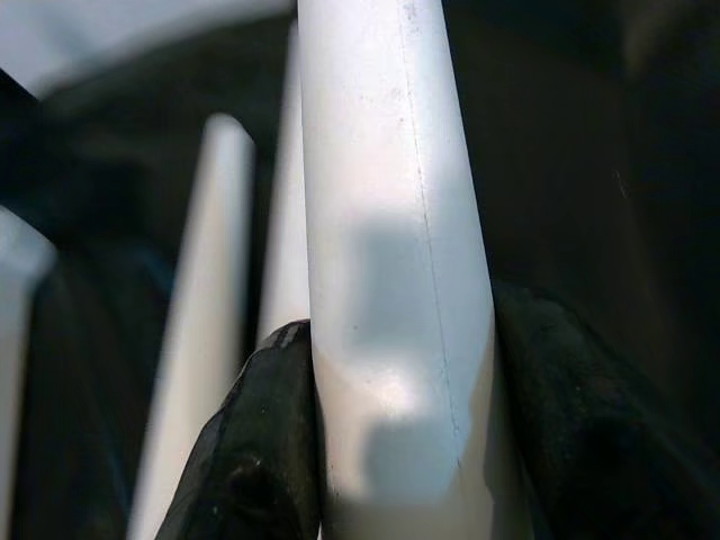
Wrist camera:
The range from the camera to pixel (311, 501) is 7cm.
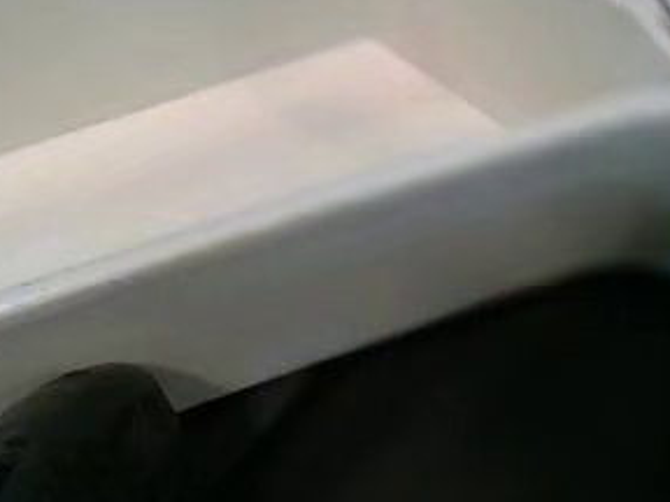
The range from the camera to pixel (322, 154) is 13cm.
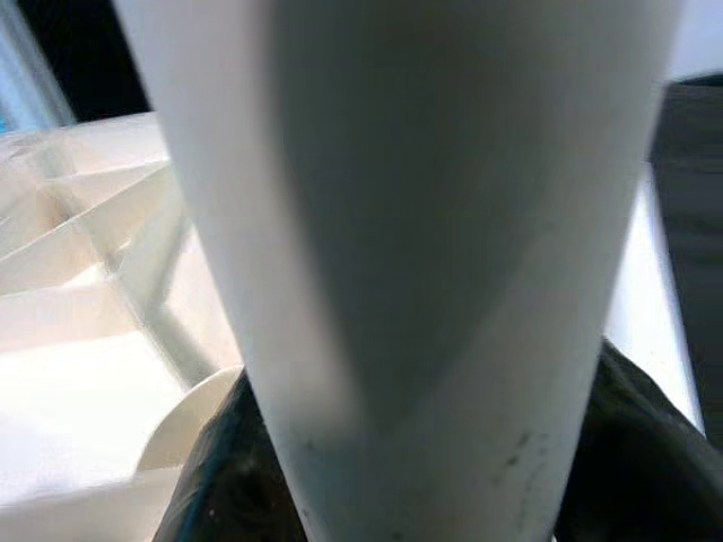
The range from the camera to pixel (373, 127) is 5cm.
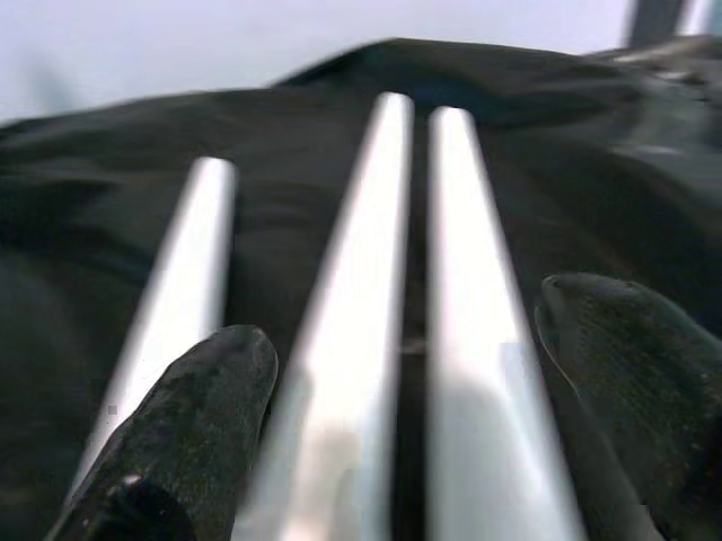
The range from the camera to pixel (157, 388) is 7cm.
